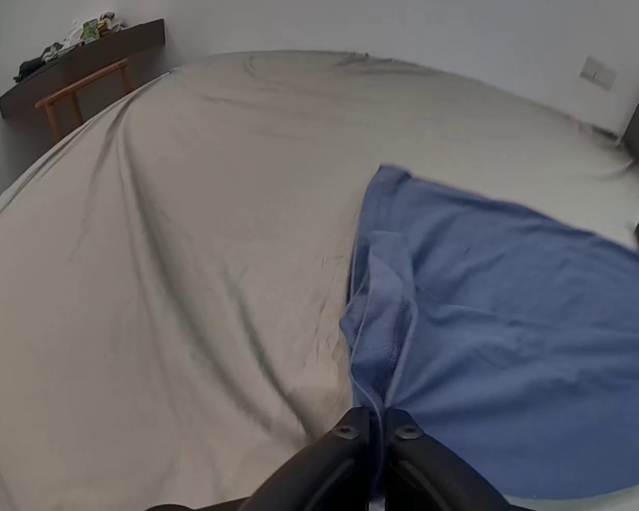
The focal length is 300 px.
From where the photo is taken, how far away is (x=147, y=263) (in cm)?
29.8

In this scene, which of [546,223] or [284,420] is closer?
[284,420]

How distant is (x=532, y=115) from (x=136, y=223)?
1090mm

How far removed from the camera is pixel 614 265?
266mm

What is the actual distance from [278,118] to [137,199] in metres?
0.302

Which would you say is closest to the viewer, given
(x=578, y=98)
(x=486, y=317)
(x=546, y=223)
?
(x=486, y=317)

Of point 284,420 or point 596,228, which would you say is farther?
point 596,228

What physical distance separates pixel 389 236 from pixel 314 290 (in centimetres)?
9.5

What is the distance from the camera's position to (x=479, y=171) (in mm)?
429

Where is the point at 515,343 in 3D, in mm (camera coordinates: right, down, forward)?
(163, 74, 203)

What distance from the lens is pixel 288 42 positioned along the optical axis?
3.572 ft

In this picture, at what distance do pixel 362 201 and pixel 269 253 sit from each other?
0.127 metres

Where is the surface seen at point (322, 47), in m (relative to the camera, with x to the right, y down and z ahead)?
(-0.031, -0.884, 1.077)

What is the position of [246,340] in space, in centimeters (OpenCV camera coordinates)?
(-6.4, 7.0, 24.2)

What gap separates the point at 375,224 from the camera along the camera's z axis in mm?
314

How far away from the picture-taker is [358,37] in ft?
3.302

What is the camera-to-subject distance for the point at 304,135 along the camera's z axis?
487 mm

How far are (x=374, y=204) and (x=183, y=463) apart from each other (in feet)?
1.040

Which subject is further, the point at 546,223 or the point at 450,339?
the point at 546,223

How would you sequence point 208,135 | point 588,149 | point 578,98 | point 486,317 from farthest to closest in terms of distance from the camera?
1. point 578,98
2. point 588,149
3. point 208,135
4. point 486,317

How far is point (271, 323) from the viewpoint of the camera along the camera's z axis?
252 millimetres

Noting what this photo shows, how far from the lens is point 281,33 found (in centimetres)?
106.3

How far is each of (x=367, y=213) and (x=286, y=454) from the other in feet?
0.824
